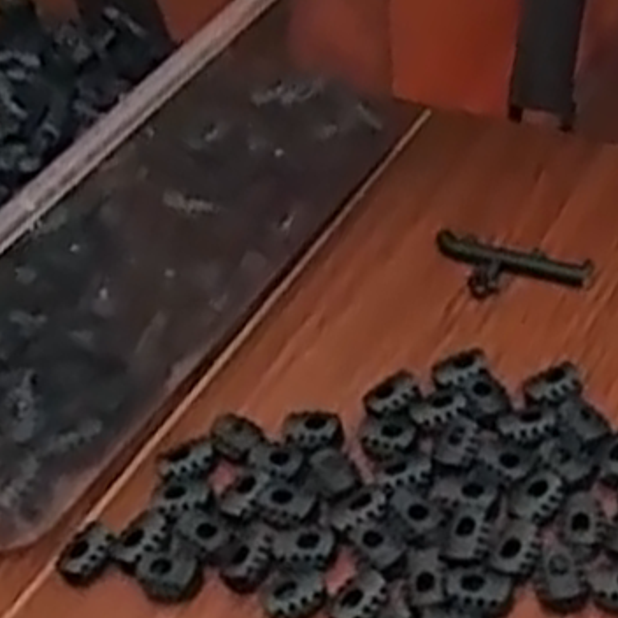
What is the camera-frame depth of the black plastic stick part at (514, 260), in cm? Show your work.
Edge pixels: (435, 244), (592, 280)
Physical size across the line of sight: about 6.7 cm
Size in pixels = sqrt((592 - 435)^2 + (280 - 244)^2) = 161 px
Focal length: about 1390 px
Distance from the camera = focal length * physical size / size in pixels = 1390 * 6.7 / 161 = 57.8 cm
